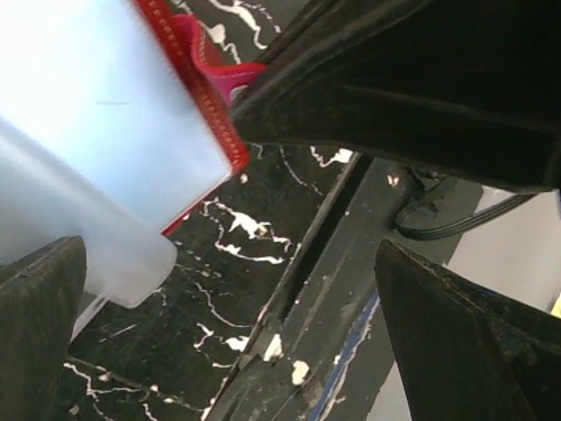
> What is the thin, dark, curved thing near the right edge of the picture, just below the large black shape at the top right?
A black cable
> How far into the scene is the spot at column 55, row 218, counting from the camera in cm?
Around 14 cm.
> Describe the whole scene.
Dark gripper parts frame a close-up view of a black surface with white, marble-like veins. On the left are a pale, red-edged item with stitching and a translucent piece with a rounded corner. A dark edge strip runs diagonally past the surface, with cables and a pale area beyond it on the right.
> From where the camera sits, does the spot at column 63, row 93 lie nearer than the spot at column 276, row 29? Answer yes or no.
Yes
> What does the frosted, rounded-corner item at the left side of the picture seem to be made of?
It seems to be made of translucent plastic.
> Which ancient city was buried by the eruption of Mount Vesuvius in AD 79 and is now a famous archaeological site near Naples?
Pompeii
